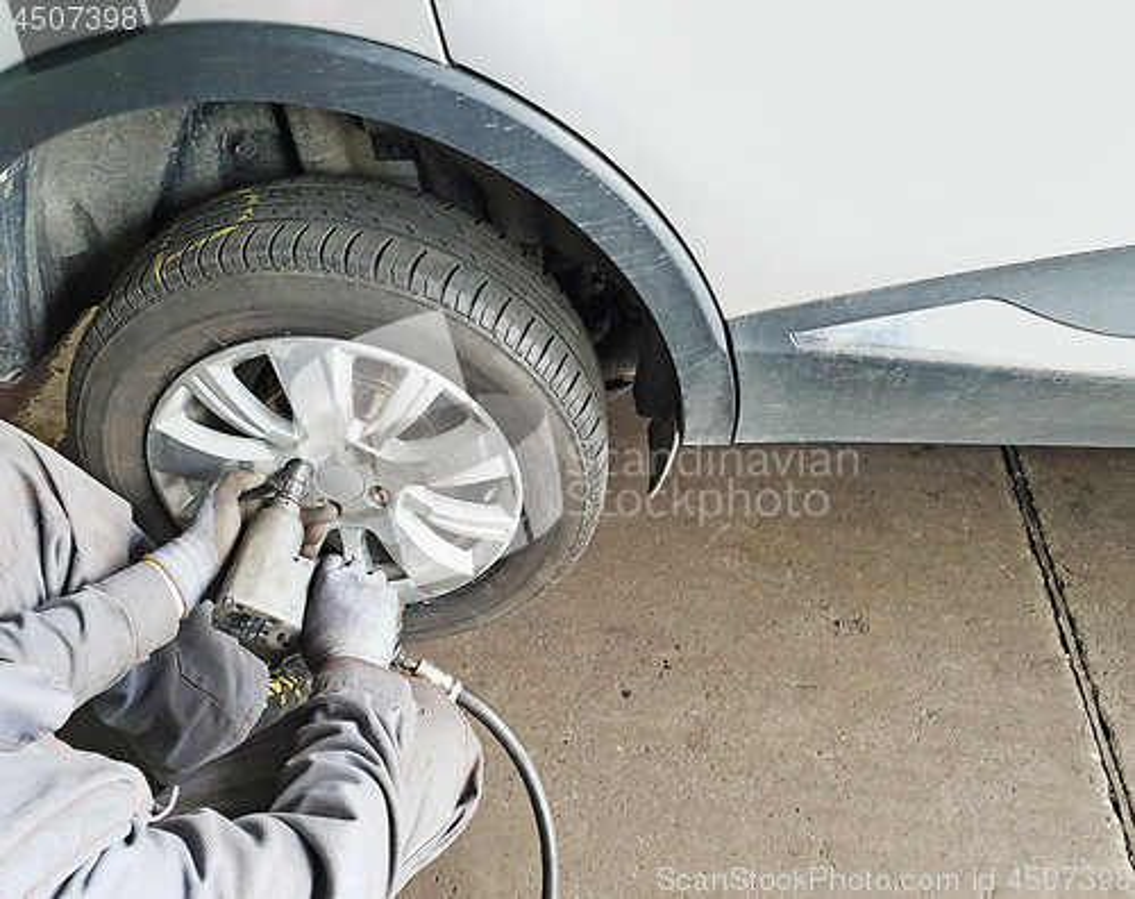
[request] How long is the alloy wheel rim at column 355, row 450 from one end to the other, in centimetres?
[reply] 44.7
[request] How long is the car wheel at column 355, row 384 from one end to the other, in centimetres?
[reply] 61.5
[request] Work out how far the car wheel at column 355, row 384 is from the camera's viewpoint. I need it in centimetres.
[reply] 167.9
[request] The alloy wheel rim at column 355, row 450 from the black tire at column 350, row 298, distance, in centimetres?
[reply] 21.8
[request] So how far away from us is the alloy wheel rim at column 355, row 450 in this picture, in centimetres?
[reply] 172.4
